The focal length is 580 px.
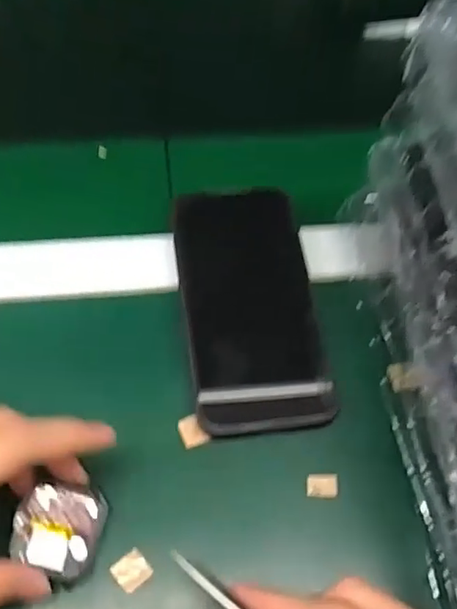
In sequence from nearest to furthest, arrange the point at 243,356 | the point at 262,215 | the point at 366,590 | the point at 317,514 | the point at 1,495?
the point at 366,590 < the point at 1,495 < the point at 317,514 < the point at 243,356 < the point at 262,215

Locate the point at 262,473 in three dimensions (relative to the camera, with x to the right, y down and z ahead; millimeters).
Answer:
(18, 89, 300)

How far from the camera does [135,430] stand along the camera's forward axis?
0.305m

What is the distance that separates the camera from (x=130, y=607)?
259 millimetres

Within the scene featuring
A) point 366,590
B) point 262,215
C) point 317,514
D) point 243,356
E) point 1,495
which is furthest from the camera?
point 262,215

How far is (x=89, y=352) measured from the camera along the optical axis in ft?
1.060

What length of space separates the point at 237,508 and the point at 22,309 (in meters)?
0.166

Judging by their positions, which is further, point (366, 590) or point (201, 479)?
point (201, 479)

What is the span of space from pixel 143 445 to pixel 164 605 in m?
0.080

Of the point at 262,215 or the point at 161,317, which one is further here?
the point at 262,215

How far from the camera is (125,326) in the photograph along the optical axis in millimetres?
331

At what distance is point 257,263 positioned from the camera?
1.164 ft

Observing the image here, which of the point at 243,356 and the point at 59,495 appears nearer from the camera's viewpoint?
the point at 59,495

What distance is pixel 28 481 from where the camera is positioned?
27.1 centimetres

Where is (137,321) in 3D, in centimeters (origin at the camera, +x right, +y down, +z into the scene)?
(-5.3, 1.0, 33.3)

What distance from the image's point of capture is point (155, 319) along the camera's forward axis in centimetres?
33.3

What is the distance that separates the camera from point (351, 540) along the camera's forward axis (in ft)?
0.927

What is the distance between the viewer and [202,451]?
0.303m

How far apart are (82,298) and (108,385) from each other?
5.7 centimetres

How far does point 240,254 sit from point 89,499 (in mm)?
168

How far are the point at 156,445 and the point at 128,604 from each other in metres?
0.078

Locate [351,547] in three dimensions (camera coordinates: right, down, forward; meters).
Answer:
(0.061, 0.122, 0.282)

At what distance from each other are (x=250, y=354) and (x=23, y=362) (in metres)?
0.126
